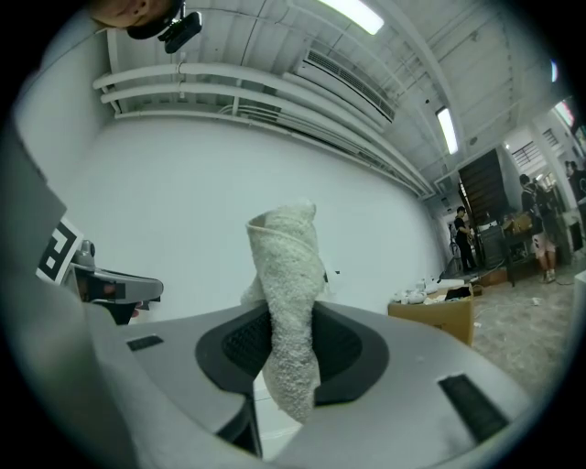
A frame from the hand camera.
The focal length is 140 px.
the point at x=366, y=267 observed depth: 128 cm
the point at x=388, y=217 camera distance: 184 cm
Distance (the point at x=388, y=217, the point at x=340, y=232): 115 cm
est. distance the point at x=330, y=258 to the point at x=233, y=224: 82 cm
depth to the point at x=364, y=209: 161 cm
